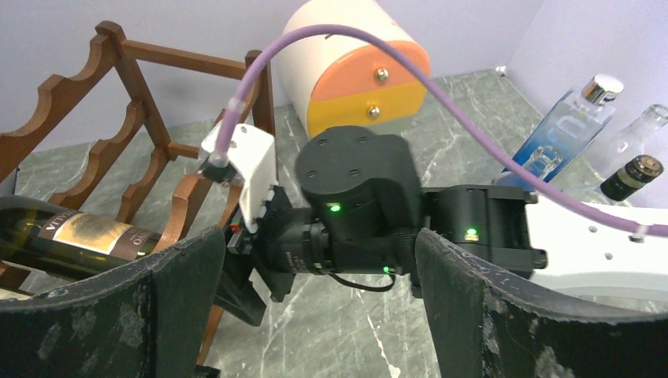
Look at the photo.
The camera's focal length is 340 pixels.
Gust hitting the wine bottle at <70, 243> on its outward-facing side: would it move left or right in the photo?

right

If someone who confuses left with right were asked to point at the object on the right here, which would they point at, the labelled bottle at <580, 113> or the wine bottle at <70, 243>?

the wine bottle

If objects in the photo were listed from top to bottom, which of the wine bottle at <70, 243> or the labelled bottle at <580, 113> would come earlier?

the labelled bottle

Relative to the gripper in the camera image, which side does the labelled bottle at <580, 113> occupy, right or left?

right

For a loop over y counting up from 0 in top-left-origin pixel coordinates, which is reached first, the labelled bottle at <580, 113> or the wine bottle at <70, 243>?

the labelled bottle

